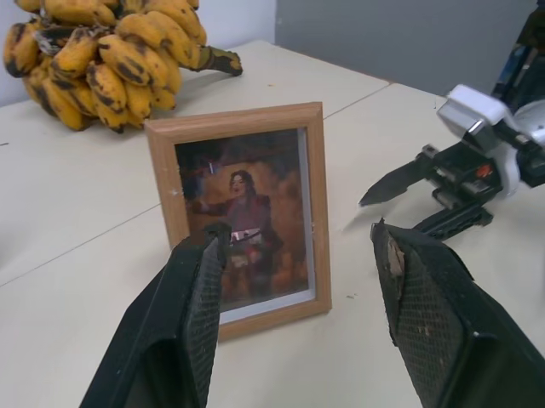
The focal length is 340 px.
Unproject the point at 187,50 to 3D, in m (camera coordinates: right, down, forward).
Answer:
(-0.127, -0.237, 0.506)

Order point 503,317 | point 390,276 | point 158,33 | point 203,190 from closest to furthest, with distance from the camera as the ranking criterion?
point 503,317 < point 390,276 < point 203,190 < point 158,33

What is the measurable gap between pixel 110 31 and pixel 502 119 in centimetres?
49.0

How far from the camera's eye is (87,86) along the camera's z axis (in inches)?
18.36

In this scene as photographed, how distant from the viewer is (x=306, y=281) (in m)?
0.26

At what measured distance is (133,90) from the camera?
1.519 feet

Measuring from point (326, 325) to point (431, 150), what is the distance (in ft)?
0.65

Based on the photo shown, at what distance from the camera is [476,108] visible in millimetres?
232

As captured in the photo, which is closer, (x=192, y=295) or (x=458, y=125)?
(x=192, y=295)

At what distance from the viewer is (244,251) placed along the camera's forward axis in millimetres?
247

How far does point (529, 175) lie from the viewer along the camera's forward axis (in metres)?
0.27

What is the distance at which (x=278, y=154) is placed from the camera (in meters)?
0.23

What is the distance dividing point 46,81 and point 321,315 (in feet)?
1.67

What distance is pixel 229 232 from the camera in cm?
10.0

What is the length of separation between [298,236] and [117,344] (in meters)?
0.20

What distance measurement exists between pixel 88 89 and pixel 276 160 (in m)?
0.38

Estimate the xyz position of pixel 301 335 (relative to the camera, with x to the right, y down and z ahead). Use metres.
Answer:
(0.023, 0.101, 0.257)

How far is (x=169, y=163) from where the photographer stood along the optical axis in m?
0.21

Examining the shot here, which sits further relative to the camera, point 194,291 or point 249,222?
point 249,222

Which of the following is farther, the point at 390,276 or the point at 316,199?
the point at 316,199

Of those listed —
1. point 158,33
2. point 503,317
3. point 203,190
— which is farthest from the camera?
point 158,33

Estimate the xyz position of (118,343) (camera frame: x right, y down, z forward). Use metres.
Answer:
(-0.028, 0.025, 0.060)

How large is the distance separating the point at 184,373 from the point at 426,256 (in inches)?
2.22
